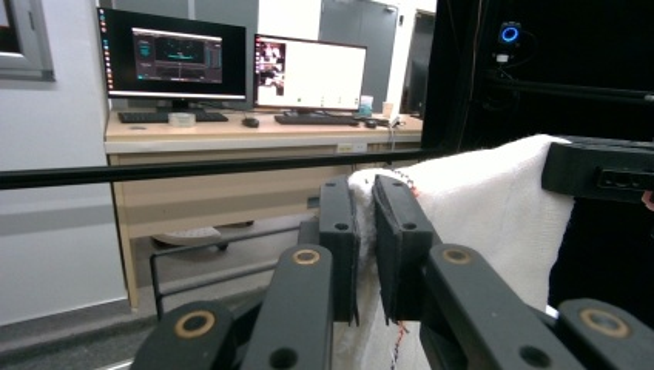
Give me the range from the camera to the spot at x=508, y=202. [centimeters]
15.9 cm
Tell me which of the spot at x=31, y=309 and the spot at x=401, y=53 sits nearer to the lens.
the spot at x=31, y=309
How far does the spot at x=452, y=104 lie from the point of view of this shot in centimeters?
148.6 cm
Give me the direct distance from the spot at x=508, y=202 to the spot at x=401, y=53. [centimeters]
512.6 cm
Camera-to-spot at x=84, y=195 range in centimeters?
114.7 cm
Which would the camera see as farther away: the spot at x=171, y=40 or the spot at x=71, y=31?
the spot at x=171, y=40
